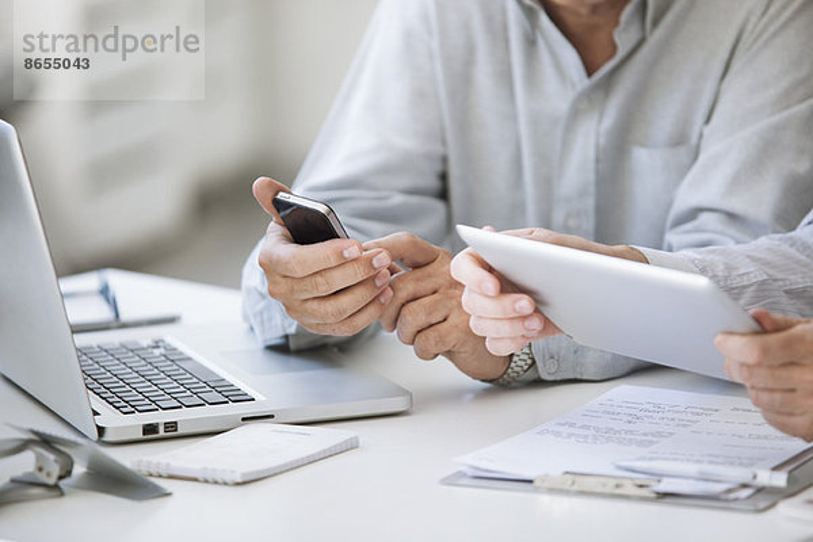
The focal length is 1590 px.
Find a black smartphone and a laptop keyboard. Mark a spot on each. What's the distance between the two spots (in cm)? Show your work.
Black smartphone: at (308, 218), depth ≈ 132.9 cm
Laptop keyboard: at (153, 377), depth ≈ 135.2 cm
Offset across the image ≈ 18.8 cm
Depth offset = 135.2 − 132.9 = 2.3 cm
Distance = √(offset across the image² + depth offset²) = √(18.8² + 2.3²) = 18.9 cm
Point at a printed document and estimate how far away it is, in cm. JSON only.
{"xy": [641, 439], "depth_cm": 117.1}
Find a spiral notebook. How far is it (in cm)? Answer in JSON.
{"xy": [248, 453], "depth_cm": 116.6}
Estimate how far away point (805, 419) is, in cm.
109.9
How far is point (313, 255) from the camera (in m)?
1.32
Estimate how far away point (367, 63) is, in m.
1.79
